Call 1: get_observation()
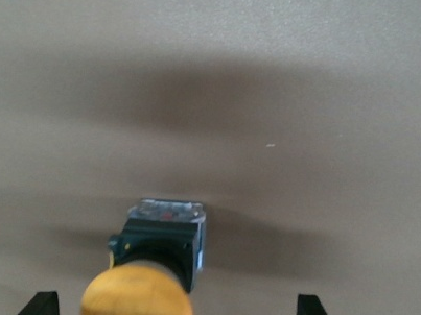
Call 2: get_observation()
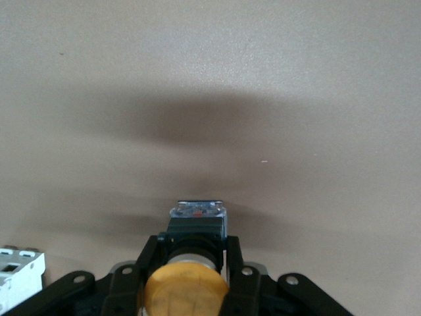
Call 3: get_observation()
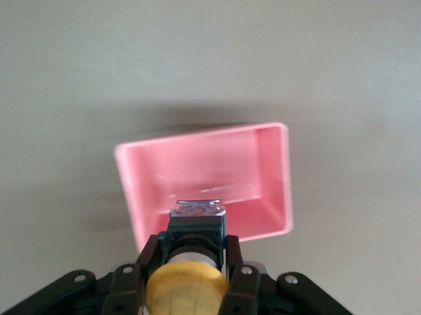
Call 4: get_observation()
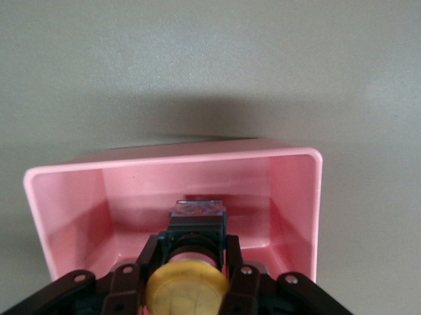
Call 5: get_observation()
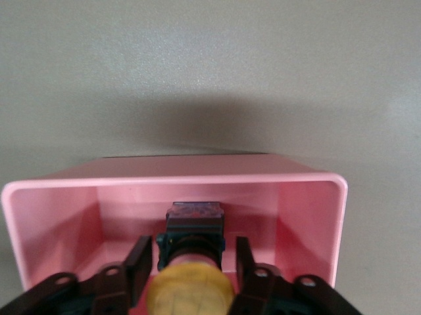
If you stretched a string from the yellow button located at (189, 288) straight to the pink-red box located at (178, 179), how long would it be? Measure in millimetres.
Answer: 46 millimetres
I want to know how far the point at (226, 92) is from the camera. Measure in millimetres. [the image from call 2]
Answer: Roughly 161 millimetres from the viewpoint.
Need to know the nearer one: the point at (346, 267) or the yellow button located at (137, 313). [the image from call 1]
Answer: The yellow button located at (137, 313) is nearer.
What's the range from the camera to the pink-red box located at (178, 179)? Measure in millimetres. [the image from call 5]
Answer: I'd say 111 millimetres.
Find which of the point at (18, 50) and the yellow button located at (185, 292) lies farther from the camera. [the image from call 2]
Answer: I think the point at (18, 50).
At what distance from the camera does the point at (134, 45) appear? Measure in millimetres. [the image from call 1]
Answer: Approximately 188 millimetres.
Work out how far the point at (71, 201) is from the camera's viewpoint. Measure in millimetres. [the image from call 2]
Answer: 185 millimetres or so.
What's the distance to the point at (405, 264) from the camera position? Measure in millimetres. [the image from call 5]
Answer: About 208 millimetres.
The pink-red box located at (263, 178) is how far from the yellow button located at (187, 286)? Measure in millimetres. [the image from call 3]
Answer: Approximately 207 millimetres.
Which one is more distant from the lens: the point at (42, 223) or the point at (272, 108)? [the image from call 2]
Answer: The more distant is the point at (42, 223).
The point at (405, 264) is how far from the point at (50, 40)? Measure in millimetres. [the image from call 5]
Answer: My estimate is 311 millimetres.
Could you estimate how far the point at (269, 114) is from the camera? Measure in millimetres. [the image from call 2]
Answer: It's 163 millimetres away.
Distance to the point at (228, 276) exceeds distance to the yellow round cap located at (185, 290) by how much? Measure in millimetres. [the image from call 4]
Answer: The point at (228, 276) is farther by 21 millimetres.
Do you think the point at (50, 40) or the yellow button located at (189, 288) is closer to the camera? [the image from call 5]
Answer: The yellow button located at (189, 288), by the look of it.
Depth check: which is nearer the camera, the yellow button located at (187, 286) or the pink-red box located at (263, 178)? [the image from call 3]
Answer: The yellow button is nearer the lens.
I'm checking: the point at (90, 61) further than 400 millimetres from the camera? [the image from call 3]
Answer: no
